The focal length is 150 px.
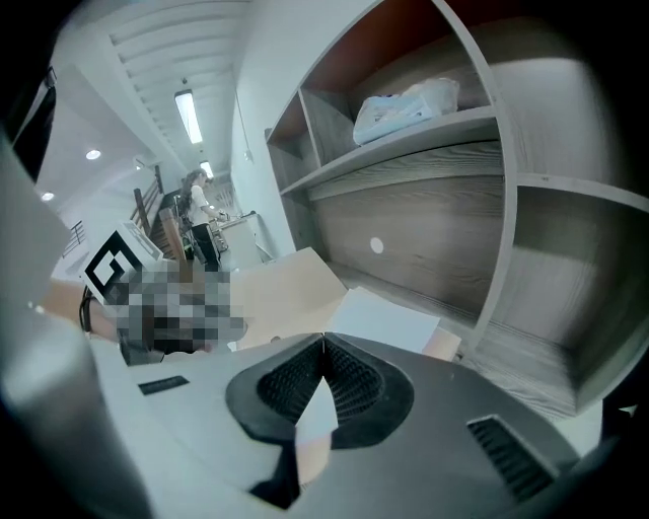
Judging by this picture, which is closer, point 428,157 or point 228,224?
point 428,157

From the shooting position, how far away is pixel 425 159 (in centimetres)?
21.9

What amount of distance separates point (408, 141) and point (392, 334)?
29.0cm

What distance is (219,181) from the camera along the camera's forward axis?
10.381 ft

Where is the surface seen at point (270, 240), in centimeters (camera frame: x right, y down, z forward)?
(-65.5, -23.8, 185.5)

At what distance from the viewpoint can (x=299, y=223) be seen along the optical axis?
2.060 ft

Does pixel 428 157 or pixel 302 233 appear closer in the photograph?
pixel 428 157

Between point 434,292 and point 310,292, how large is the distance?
329mm

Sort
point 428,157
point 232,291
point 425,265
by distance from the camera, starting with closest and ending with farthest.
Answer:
point 428,157, point 425,265, point 232,291

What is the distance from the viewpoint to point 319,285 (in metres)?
0.453

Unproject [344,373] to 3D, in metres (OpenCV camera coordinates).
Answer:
(0.013, 0.066, 0.076)

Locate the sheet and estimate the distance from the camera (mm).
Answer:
[390, 316], 252 mm

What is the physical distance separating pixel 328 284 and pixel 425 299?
0.890ft

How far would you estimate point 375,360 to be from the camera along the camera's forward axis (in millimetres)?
64

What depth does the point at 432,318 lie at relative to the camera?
195 mm

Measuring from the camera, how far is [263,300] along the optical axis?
1.321ft

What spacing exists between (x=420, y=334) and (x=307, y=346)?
0.198 metres

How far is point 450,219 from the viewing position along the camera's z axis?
0.240 meters
